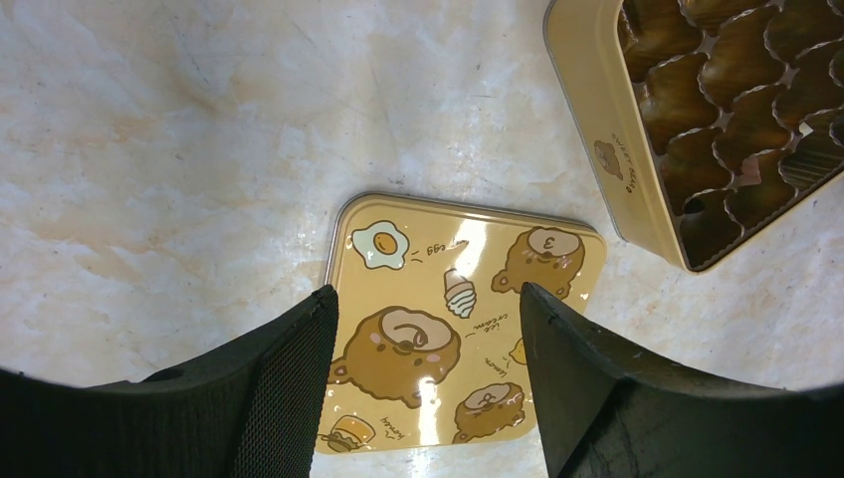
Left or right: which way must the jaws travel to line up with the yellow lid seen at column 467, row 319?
right
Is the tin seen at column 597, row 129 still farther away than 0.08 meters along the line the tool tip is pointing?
yes
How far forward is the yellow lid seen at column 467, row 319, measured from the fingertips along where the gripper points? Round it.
0.06 meters
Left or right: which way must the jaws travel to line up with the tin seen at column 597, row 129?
right
